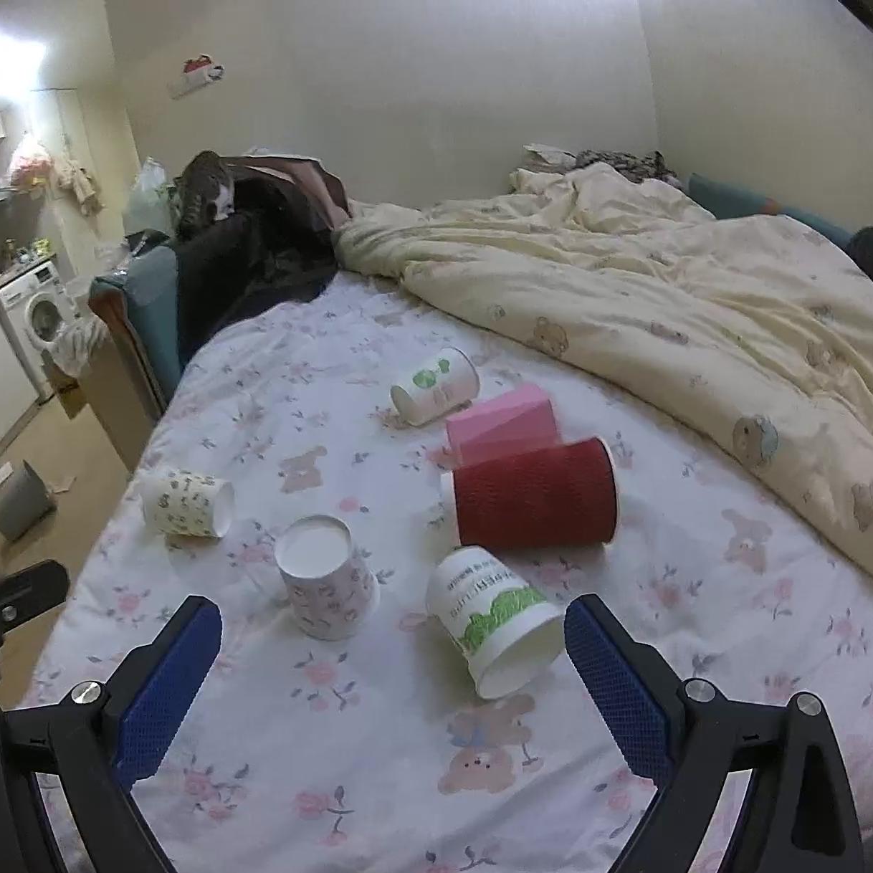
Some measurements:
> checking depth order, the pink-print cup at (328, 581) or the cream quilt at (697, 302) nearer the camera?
the pink-print cup
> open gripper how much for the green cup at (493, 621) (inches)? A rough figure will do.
approx. 2in
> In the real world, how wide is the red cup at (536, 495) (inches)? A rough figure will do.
approx. 3in
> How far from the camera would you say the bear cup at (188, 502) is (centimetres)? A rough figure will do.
approx. 36cm
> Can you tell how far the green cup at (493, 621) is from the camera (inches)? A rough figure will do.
approx. 9in
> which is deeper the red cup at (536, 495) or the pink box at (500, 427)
the pink box
